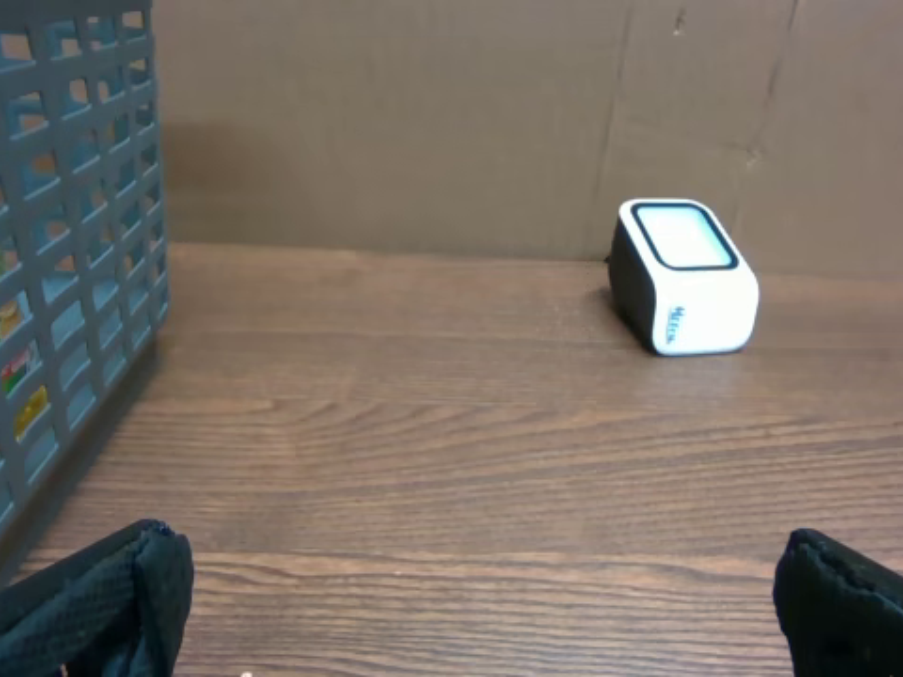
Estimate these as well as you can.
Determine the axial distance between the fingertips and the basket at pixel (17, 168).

15.4 cm

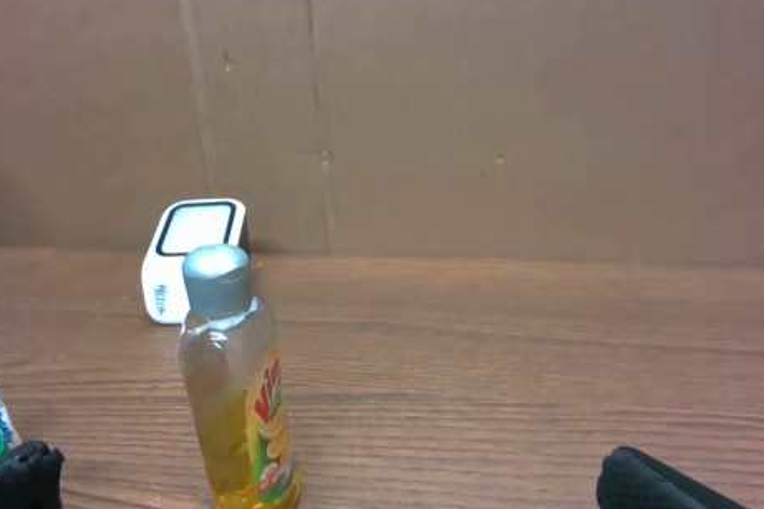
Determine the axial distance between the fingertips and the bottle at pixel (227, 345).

14.1 cm

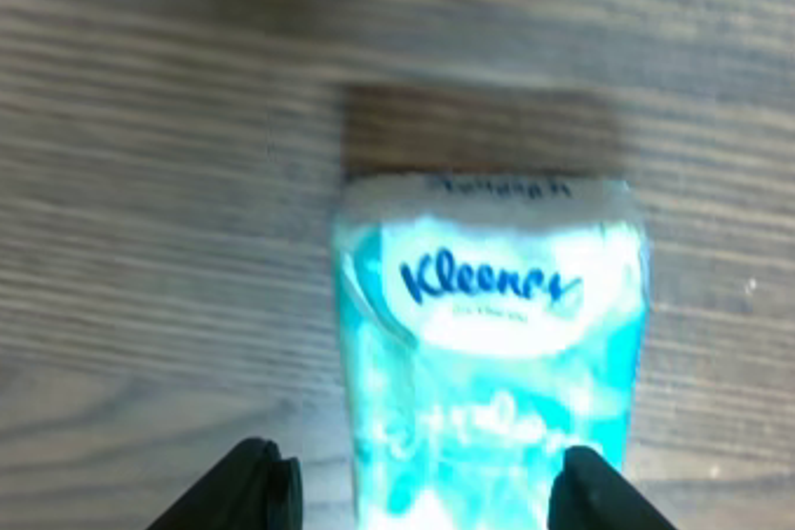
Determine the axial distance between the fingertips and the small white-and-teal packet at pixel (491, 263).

3.6 cm

